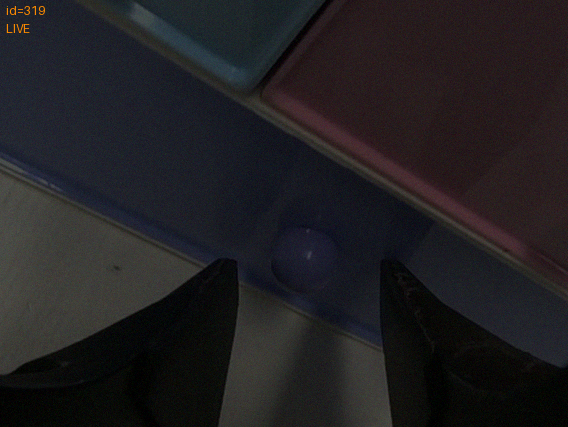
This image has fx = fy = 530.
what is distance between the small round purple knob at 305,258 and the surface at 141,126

around 5.2 centimetres

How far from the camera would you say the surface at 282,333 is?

around 17.5 centimetres

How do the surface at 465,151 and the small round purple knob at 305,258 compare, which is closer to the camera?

the surface at 465,151

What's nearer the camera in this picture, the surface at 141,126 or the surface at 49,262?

the surface at 141,126

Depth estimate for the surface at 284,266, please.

around 14.1 centimetres

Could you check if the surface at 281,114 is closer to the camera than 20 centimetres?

yes

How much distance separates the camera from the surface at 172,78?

around 10.1 centimetres

